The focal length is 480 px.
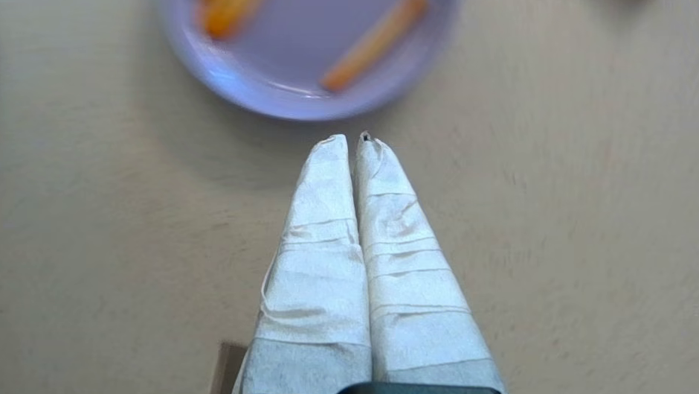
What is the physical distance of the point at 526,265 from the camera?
0.342 meters

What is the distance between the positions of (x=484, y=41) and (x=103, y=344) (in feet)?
1.116

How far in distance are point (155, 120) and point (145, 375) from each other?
17.9cm

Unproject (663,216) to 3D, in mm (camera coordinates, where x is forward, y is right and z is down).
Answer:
(348, 211, 13)

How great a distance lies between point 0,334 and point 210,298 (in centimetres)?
15.9

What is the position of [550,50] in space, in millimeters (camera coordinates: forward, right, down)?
(344, 138, -102)

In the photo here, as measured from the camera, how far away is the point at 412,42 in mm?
329

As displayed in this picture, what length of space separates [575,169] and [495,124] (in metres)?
0.062

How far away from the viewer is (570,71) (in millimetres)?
344

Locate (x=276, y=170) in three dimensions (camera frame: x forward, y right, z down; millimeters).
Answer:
(338, -53, -18)

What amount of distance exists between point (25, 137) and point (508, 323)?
36.6 centimetres

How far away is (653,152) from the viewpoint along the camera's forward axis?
0.347 meters

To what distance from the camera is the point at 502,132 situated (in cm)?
34.1

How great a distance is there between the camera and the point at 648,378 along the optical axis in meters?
0.349

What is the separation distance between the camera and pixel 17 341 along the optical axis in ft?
1.069

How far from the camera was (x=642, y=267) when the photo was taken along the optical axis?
34.7 centimetres

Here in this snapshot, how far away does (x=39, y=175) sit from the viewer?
32.7 centimetres

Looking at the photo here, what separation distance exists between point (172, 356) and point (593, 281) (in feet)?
0.961
